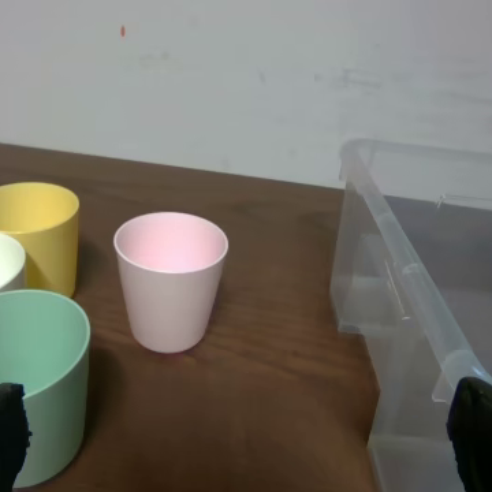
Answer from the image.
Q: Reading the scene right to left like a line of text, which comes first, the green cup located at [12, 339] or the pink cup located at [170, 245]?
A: the pink cup
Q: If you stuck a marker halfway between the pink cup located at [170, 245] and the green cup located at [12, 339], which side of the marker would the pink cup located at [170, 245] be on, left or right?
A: right
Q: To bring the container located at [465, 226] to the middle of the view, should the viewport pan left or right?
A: right
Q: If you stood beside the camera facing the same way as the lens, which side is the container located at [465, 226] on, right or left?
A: right
